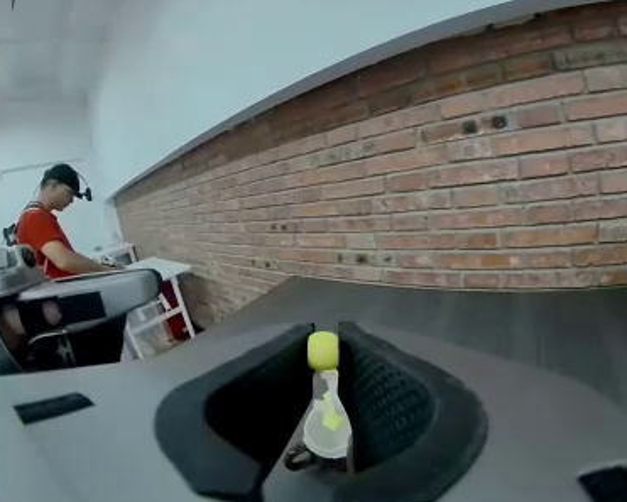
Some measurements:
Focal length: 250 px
Query: Tell me the distance between the camera and pixel column 517, row 137.
Result: 45.1 centimeters
Query: whats closer to the camera pixel column 536, row 53 or pixel column 110, row 176
Result: pixel column 536, row 53
Query: checking depth order, pixel column 526, row 71 or pixel column 193, row 254 nearer the camera?
Result: pixel column 526, row 71
